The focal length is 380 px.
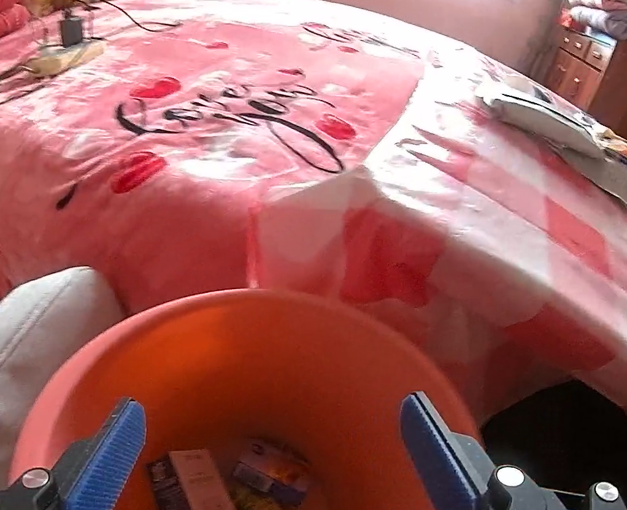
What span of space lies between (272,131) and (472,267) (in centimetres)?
28.9

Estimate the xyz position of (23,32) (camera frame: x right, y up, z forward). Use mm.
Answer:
(-990, 859, 866)

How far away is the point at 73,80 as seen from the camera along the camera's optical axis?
48.1 centimetres

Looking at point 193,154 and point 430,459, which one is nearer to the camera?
point 430,459

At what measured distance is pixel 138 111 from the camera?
0.401m

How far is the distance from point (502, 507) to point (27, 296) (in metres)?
0.285

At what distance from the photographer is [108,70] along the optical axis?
531 mm

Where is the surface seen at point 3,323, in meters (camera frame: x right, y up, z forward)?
(-0.204, -0.039, 0.184)

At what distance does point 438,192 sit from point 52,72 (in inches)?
27.34

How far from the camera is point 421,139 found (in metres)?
0.226

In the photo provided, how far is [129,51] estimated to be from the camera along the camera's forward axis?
61.3 centimetres

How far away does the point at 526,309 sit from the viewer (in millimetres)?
155

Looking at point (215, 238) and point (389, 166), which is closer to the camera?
point (389, 166)

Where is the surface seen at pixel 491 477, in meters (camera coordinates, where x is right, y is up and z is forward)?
(0.042, -0.048, 0.067)

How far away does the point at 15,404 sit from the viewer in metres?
0.174

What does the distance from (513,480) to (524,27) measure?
111.33 inches

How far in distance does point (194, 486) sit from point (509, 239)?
0.879 feet

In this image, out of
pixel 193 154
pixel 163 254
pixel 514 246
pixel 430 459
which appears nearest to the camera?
pixel 430 459

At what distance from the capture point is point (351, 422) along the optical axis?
243 millimetres

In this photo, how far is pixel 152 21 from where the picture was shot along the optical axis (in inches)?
32.36

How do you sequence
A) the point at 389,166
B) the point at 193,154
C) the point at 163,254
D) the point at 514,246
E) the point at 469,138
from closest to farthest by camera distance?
the point at 514,246 < the point at 389,166 < the point at 469,138 < the point at 163,254 < the point at 193,154

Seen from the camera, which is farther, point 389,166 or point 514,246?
point 389,166

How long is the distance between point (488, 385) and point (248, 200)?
0.216 metres
